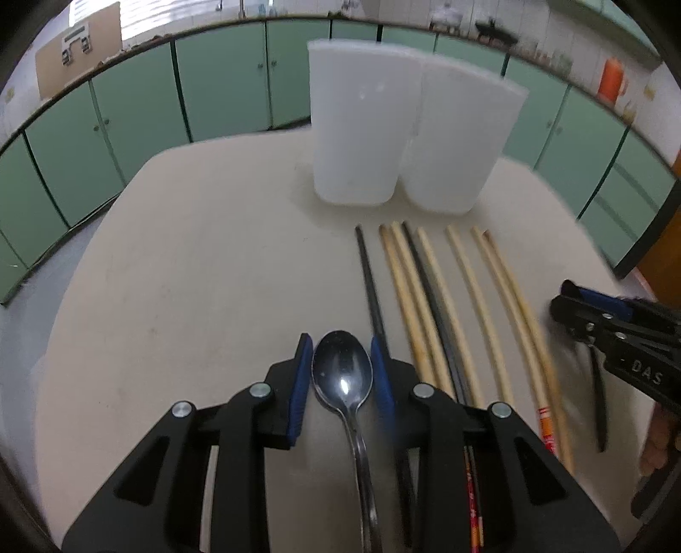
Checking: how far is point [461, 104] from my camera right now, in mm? Maybe 128 mm.
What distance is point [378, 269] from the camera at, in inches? The camera is 6.6 in from point [378, 269].
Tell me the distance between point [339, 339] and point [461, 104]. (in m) It comes to 0.163 m.
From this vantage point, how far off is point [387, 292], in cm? 15.8 cm, roughly.
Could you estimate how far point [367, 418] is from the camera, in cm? Approximately 11.3 cm.
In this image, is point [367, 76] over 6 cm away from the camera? yep
